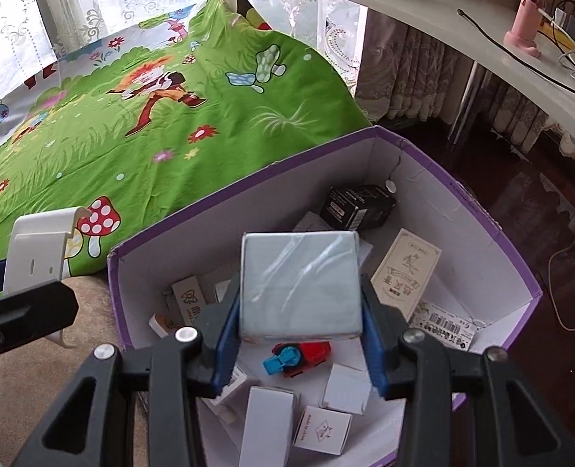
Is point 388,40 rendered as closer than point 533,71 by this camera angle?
No

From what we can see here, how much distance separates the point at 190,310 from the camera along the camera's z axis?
289mm

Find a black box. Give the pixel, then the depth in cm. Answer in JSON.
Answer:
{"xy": [356, 206], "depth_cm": 27.3}

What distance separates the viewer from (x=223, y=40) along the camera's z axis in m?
0.394

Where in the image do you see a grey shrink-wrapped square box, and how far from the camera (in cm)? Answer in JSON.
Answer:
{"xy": [300, 283], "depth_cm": 10.0}

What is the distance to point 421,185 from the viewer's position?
0.275m

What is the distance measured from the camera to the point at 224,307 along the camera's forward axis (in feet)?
0.317

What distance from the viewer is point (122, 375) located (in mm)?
67

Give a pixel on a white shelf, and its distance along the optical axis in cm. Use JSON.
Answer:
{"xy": [485, 40], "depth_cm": 25.2}

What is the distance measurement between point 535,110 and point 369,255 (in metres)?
1.249

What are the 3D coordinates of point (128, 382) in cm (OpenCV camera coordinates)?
(-4.7, 4.6, 6.8)

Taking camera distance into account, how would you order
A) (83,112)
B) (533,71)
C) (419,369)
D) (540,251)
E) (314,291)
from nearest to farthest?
(419,369)
(314,291)
(533,71)
(83,112)
(540,251)

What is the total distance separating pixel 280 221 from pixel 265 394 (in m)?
0.187

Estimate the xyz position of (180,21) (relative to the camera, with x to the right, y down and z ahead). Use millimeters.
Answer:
(-267, -497, 517)

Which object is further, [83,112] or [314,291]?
[83,112]

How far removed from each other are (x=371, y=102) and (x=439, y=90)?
32.5 centimetres

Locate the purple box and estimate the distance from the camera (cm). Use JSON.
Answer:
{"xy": [455, 229], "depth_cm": 25.5}

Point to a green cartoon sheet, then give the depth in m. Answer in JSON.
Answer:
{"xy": [119, 133], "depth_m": 0.324}

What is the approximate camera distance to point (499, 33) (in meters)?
0.279

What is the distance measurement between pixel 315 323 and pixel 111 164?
31.6 cm

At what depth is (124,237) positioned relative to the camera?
0.778 feet

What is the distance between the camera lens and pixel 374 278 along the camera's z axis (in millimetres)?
261
